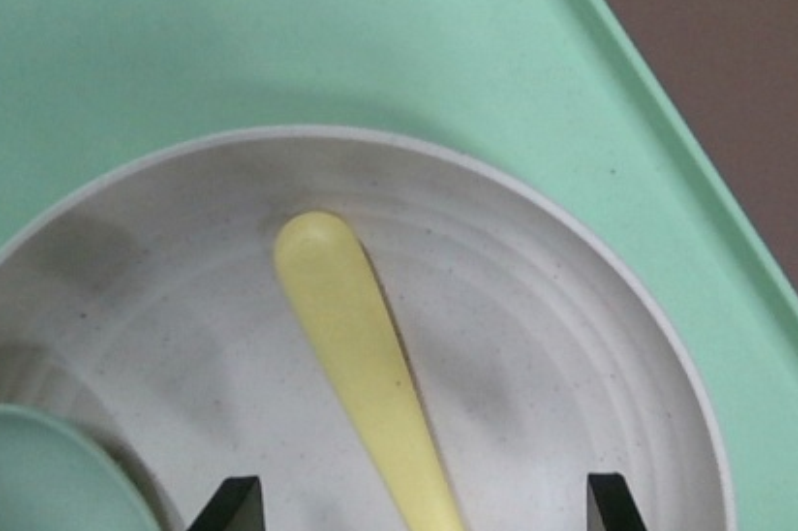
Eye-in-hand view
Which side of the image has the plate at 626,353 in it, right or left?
right

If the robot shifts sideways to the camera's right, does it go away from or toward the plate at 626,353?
toward

